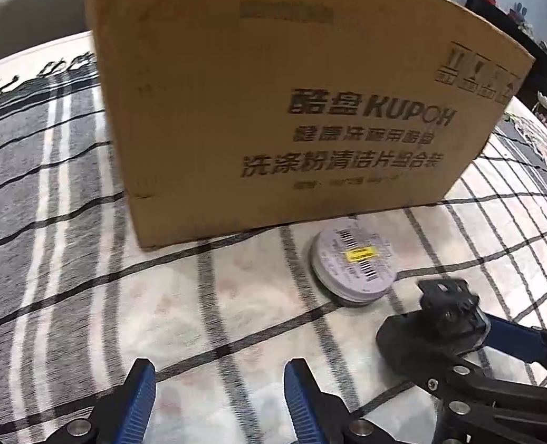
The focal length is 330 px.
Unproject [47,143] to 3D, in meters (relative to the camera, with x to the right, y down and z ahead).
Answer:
(-0.177, -0.074, 0.213)

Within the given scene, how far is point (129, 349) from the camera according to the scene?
0.13 metres

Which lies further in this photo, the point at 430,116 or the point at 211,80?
the point at 430,116

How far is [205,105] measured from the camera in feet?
0.36

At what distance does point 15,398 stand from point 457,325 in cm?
21.7

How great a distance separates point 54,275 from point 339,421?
0.16 metres

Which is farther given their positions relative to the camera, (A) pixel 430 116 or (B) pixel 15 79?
(B) pixel 15 79

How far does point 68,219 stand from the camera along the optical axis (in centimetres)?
17.1

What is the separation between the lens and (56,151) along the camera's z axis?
8.20 inches

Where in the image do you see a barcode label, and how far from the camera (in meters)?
[360, 252], 0.172 meters

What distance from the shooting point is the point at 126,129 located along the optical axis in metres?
0.10

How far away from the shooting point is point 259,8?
0.282ft

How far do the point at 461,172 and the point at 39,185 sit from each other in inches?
11.93

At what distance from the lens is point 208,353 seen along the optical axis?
0.14 meters

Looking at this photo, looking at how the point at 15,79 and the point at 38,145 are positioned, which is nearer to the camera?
the point at 38,145

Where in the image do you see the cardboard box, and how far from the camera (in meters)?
[286, 99], 0.119 meters

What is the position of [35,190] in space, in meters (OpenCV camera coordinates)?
(-0.162, -0.030, 0.181)

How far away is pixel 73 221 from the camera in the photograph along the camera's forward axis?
171 millimetres

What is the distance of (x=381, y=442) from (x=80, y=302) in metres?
0.15
